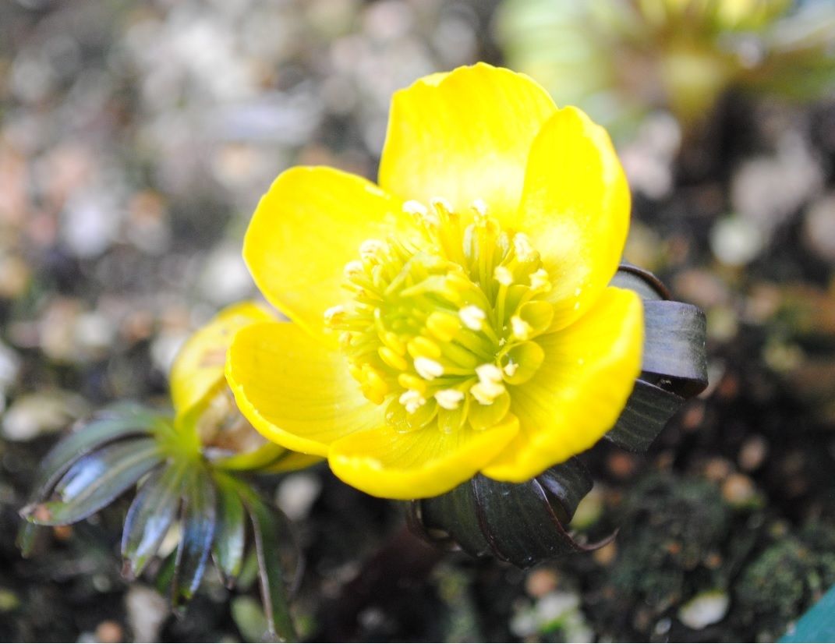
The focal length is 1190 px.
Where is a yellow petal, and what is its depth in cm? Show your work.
Pixel: (574, 210)
Opposite edges: (569, 107), (578, 317)
Span in pixels = sqrt((578 - 569)^2 + (317 - 107)^2) = 210 px
Actual span: about 1.4 cm
Depth = focal length * actual span / span in pixels = 1190 * 1.4 / 210 = 7.9 cm
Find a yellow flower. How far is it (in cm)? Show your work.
Pixel: (447, 294)
Opposite edges: (316, 451), (587, 117)
Span in pixels = sqrt((587 - 316)^2 + (451 - 117)^2) = 430 px
Actual span: about 2.9 cm
Depth = focal length * actual span / span in pixels = 1190 * 2.9 / 430 = 8.0 cm
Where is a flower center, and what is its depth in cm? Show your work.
Pixel: (444, 318)
Opposite edges: (401, 430), (485, 208)
Span in pixels = sqrt((485 - 401)^2 + (430 - 208)^2) = 237 px
Actual span: about 1.6 cm
Depth = focal length * actual span / span in pixels = 1190 * 1.6 / 237 = 8.0 cm
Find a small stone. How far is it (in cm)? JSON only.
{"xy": [704, 610], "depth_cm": 9.1}
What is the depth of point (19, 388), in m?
0.11
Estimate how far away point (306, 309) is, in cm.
8.6
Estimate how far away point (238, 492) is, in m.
0.09
